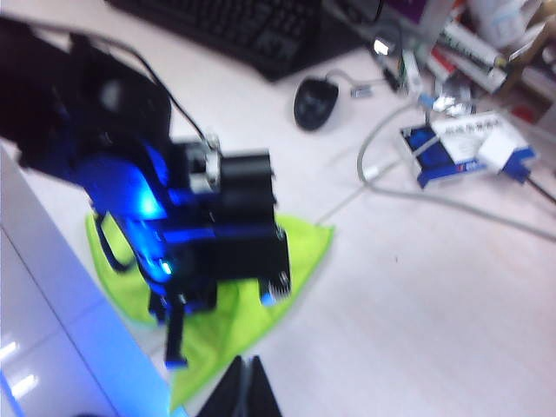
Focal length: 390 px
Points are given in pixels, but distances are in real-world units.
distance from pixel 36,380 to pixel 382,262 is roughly 103.4cm
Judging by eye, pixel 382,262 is 48.8cm from the camera.
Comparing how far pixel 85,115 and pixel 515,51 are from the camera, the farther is pixel 515,51.
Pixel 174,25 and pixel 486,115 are 52.4cm apart.
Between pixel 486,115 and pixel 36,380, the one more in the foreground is pixel 486,115.
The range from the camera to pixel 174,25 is 66.0cm.
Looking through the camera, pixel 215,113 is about 59.7cm away.
